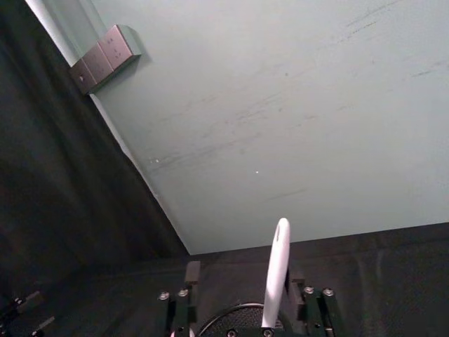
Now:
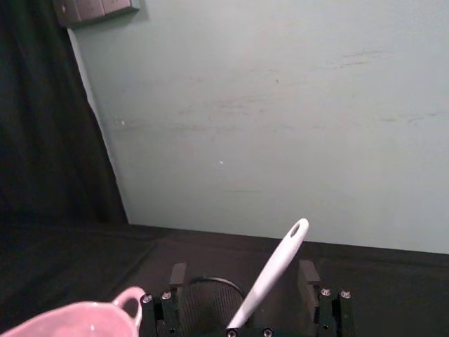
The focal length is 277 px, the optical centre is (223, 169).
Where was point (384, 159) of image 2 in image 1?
[431, 117]
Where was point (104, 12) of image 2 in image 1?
[112, 69]
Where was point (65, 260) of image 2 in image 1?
[131, 305]
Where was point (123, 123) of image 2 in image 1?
[157, 161]
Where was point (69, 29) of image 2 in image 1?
[91, 95]
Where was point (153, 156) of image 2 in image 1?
[193, 183]
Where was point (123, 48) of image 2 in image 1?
[138, 93]
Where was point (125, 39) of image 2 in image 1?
[137, 85]
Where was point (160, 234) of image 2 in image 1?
[210, 260]
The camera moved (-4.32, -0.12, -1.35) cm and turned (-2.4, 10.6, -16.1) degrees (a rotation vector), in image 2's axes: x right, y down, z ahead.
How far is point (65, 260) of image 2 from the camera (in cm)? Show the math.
In image 1: (131, 305)
Lens distortion: small
Corrected for the turn = (131, 305) rotated by (2.4, -10.6, 16.1) degrees = (36, 263)
Shift in x = 36 - 65 = -29 px
Pixels from centre = 36 - 223 = -187 px
Depth = (focal length * move right - pixels from centre * move ahead) / shift = (277 * (-4.32) - (-187) * (-1.35)) / (-29) = (-1196.64 - 252.45) / (-29) = -1449.09 / (-29) = 50.0 cm
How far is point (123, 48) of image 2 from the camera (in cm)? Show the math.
In image 1: (138, 93)
Lens distortion: small
Corrected for the turn = (138, 93) rotated by (2.4, -10.6, 16.1) degrees = (106, 45)
Shift in x = 106 - 123 = -17 px
Pixels from centre = 106 - 223 = -117 px
Depth = (focal length * move right - pixels from centre * move ahead) / shift = (277 * (-4.32) - (-117) * (-1.35)) / (-17) = (-1196.64 - 157.95) / (-17) = -1354.59 / (-17) = 79.7 cm
